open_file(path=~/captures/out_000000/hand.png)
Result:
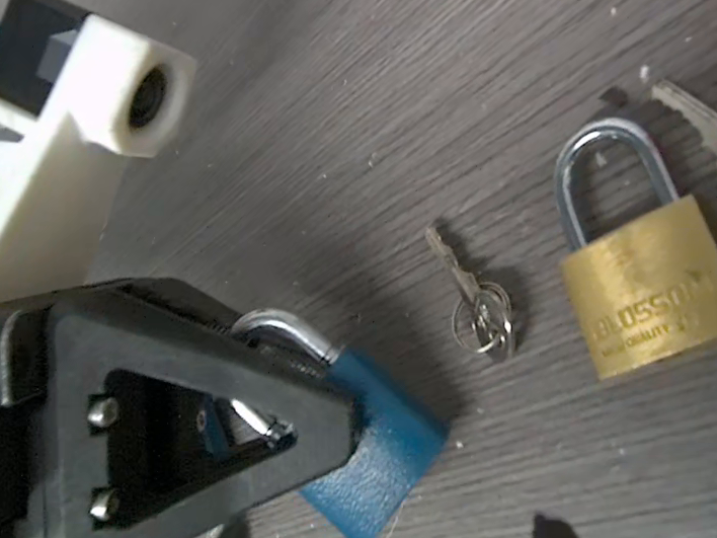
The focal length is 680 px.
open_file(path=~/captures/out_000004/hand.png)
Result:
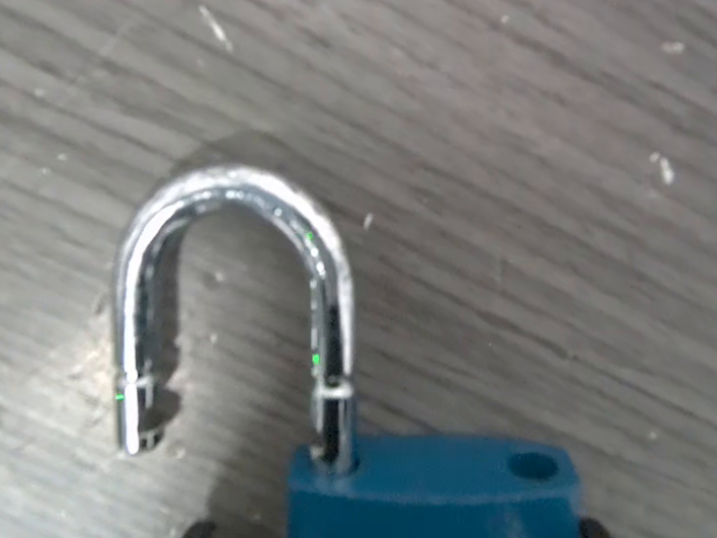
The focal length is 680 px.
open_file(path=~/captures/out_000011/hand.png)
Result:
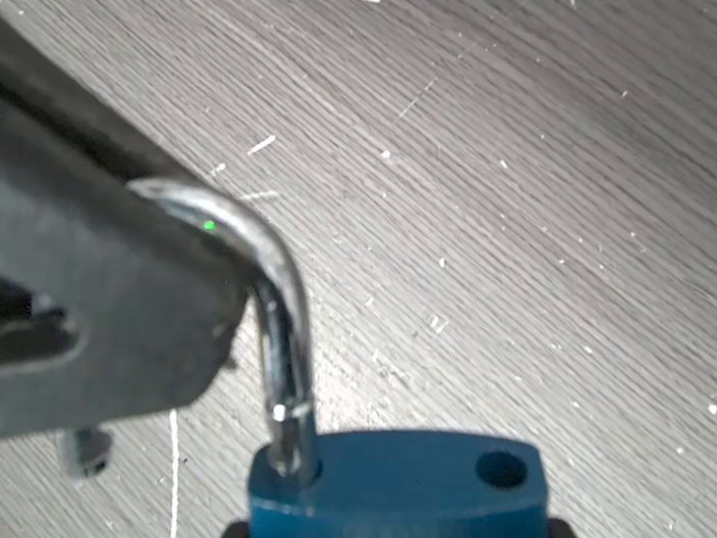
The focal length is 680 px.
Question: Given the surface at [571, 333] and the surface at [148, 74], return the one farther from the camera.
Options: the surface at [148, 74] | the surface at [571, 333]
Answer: the surface at [148, 74]

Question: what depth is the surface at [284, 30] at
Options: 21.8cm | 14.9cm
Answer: 21.8cm

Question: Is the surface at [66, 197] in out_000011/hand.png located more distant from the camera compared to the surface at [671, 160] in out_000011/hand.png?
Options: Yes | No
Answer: No

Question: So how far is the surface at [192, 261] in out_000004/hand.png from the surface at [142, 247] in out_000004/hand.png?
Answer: 0.7cm

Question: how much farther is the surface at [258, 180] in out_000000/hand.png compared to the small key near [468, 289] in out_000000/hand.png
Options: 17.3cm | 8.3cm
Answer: 8.3cm

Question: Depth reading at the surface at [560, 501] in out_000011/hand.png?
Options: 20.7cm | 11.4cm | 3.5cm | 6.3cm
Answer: 20.7cm

